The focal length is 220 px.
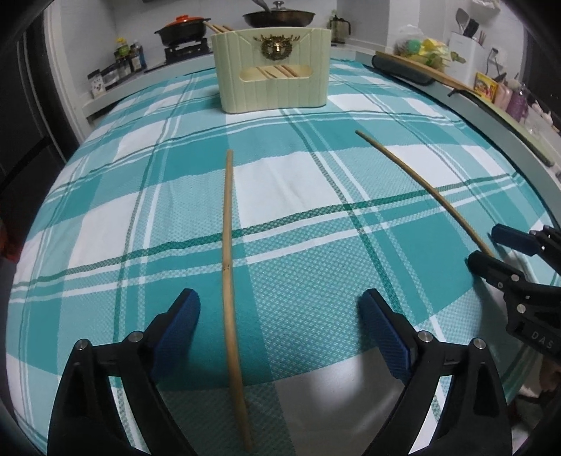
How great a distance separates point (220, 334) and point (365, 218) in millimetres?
122

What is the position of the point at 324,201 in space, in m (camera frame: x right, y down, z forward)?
(0.034, -0.023, 0.157)

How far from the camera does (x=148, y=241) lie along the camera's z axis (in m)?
0.14

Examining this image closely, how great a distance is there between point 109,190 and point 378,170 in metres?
0.28

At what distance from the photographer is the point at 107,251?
136mm

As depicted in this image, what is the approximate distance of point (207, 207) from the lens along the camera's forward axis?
15.9 centimetres

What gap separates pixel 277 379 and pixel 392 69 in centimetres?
73.0

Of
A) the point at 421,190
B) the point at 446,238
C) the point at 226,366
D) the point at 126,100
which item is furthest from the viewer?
the point at 126,100

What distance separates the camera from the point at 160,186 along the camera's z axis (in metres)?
0.18

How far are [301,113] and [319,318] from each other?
0.26 metres

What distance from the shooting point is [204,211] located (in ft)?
0.51

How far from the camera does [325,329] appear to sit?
10.2cm

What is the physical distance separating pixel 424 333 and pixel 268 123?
255 millimetres

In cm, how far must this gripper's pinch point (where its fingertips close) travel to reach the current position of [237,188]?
8.6

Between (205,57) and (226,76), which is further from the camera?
(205,57)

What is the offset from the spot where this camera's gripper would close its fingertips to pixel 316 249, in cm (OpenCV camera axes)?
(2.4, -2.4, 0.2)

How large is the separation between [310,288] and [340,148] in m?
0.15

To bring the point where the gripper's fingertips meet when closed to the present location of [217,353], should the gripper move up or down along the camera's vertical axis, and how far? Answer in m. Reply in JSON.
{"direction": "down", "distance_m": 0.028}

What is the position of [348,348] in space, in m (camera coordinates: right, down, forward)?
(0.036, 0.059, 0.095)

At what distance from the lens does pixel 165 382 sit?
0.08 meters

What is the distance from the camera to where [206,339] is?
0.10 m

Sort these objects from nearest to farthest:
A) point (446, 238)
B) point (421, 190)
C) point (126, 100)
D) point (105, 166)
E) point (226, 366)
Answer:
point (226, 366)
point (446, 238)
point (421, 190)
point (105, 166)
point (126, 100)

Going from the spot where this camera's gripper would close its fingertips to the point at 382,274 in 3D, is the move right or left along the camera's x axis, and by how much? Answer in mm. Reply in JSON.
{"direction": "right", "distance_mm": 64}

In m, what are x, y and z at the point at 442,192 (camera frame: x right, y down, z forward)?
(0.160, -0.039, 0.165)

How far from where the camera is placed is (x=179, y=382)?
84 mm

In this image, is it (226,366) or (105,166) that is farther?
(105,166)

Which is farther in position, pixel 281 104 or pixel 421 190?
pixel 281 104
